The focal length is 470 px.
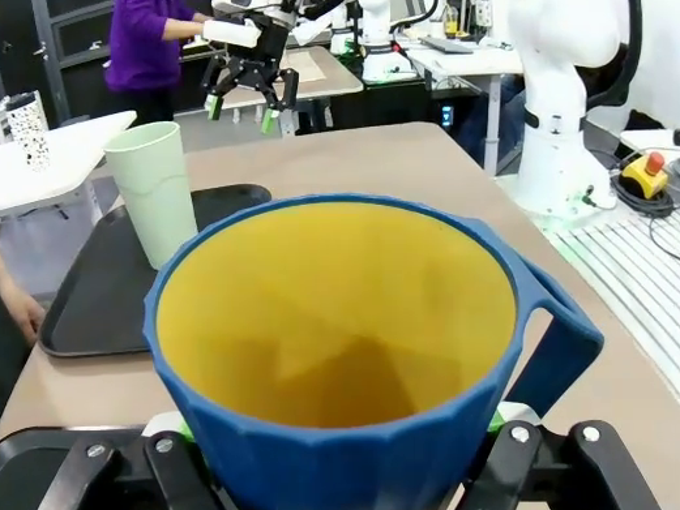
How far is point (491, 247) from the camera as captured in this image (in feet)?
0.34

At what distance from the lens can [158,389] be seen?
37.8 centimetres

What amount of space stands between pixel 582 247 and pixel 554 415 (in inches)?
19.45

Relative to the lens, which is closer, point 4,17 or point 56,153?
point 56,153

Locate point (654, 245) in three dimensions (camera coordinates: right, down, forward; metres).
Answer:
(0.556, -0.012, 0.710)

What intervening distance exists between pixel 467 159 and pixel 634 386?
1.584ft

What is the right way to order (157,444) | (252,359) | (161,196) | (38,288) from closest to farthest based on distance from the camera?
1. (157,444)
2. (252,359)
3. (161,196)
4. (38,288)

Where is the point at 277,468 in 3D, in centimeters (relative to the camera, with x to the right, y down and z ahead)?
(-1.0, 3.5, 7.1)

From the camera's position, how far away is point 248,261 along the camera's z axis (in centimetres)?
12.2

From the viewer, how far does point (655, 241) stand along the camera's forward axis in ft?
2.35

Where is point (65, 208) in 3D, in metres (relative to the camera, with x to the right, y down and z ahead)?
(-1.800, -0.297, 2.742)

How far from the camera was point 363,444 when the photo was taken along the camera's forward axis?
66 millimetres

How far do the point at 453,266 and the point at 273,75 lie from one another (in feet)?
2.02

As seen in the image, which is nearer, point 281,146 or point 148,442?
point 148,442

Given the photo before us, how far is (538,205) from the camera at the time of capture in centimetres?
79.6

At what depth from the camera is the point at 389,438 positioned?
0.216ft

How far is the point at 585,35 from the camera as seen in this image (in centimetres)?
60.0

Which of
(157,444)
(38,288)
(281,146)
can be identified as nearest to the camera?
(157,444)

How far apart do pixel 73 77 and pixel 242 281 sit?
486.6 centimetres

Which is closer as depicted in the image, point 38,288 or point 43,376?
point 43,376

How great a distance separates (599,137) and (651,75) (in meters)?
0.63

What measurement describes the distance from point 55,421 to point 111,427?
62 millimetres

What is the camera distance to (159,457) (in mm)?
91
